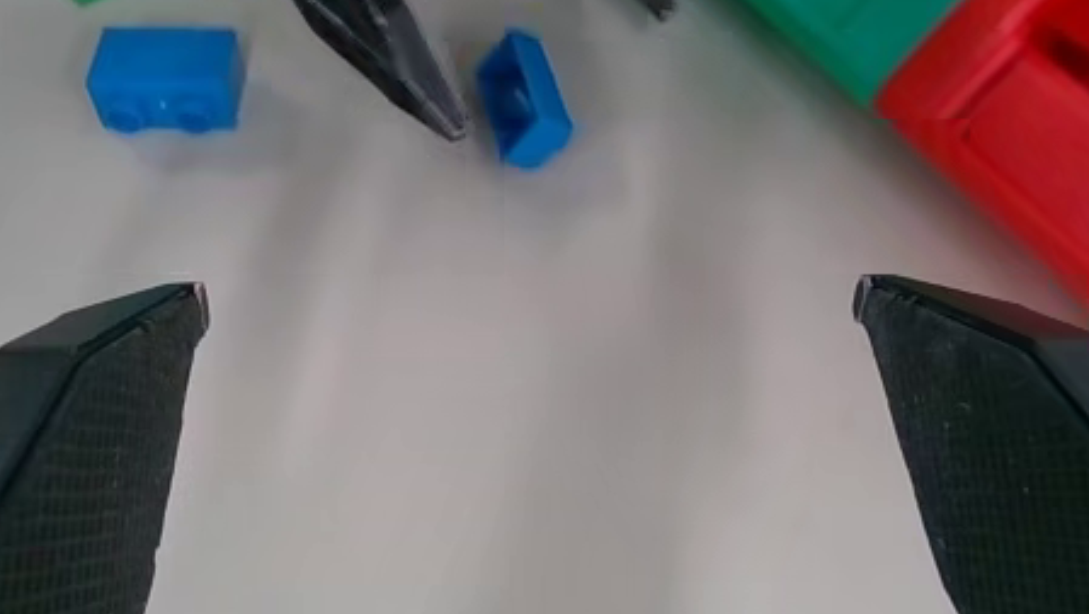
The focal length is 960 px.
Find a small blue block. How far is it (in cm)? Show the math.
Position in the image: (156, 78)
Endpoints: (88, 80), (243, 80)
Size in pixels = 243 - 88 = 155 px
Real size ~ 3.4 cm
Distance = focal length * real size / size in pixels = 960 * 3.4 / 155 = 21.1 cm
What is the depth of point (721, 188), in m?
0.217
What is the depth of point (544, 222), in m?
0.212
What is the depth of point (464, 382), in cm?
18.8
